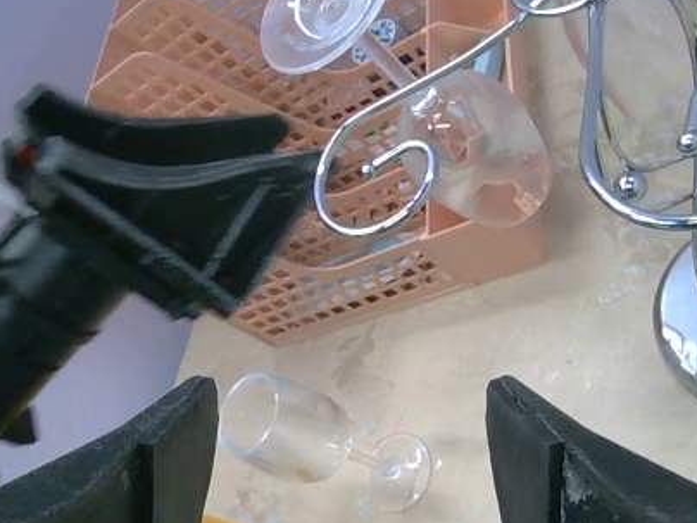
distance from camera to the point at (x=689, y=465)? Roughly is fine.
Approximately 43 cm
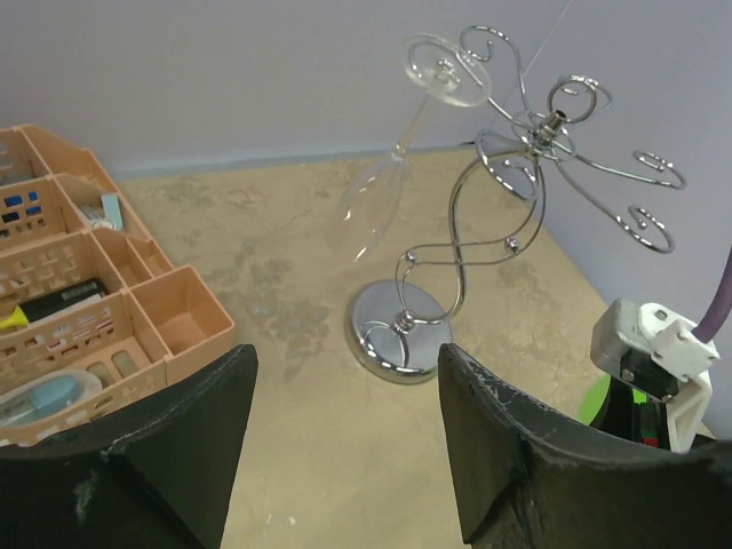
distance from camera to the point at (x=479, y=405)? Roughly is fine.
Approximately 9 cm
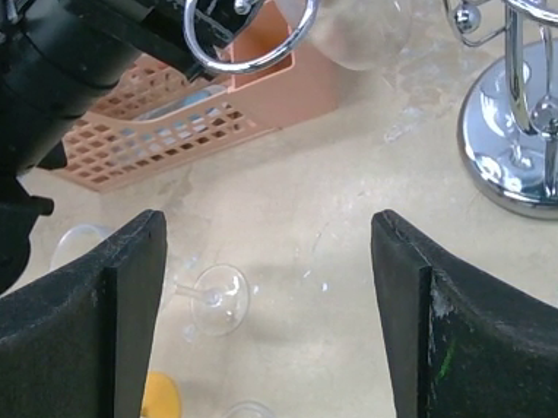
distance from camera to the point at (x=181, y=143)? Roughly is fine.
Approximately 60 cm
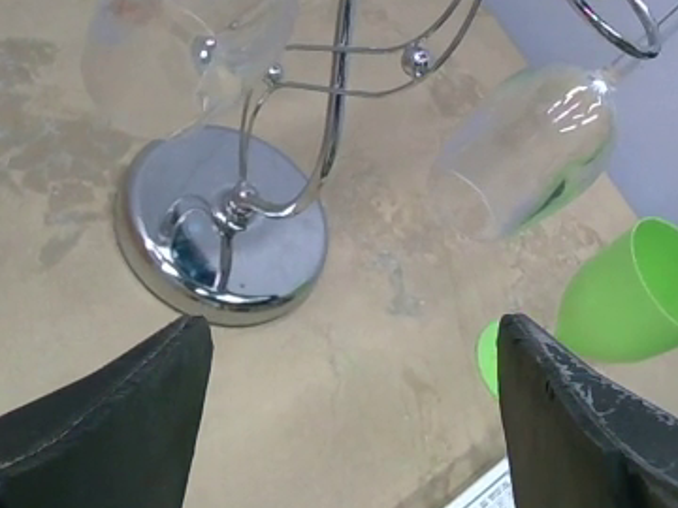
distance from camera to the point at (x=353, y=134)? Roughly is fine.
Approximately 62 cm
